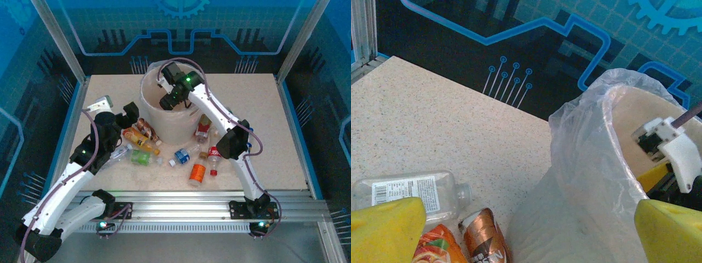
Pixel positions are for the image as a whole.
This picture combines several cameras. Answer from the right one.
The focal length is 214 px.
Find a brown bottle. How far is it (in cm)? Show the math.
Position in the image: (484, 238)
Opposite edges: (465, 245), (501, 233)
Span in pixels = sqrt((501 - 465)**2 + (245 - 233)**2) = 38 px
Physical span ~ 5.5 cm
Distance = focal length * physical span / span in pixels = 214 * 5.5 / 38 = 31.0 cm
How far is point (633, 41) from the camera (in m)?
0.492
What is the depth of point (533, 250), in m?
0.273
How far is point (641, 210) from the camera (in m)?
0.088
